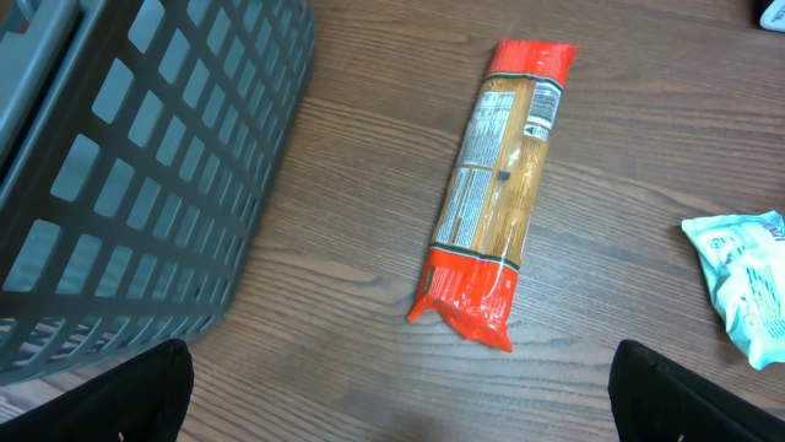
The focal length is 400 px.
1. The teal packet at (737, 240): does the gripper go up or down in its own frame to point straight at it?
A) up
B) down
B)
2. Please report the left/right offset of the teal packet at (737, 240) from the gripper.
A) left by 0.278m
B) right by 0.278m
B)
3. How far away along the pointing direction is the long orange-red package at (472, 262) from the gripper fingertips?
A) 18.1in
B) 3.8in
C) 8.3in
C)
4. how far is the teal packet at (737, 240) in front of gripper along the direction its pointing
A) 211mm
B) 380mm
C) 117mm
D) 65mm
A)
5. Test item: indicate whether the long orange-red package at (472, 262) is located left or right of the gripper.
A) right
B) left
A)
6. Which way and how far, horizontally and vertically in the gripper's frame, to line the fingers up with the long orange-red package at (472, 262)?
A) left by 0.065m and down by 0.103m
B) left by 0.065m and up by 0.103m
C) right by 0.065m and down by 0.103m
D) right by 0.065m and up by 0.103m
C)
